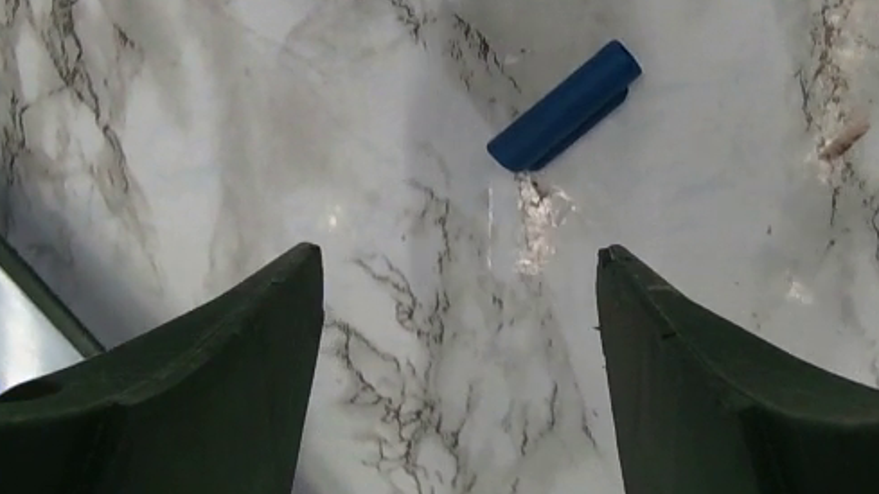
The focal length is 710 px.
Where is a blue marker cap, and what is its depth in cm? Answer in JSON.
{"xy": [577, 105], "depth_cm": 17.2}
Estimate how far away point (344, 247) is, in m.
0.209
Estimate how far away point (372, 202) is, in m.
0.202
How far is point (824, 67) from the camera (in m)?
0.166
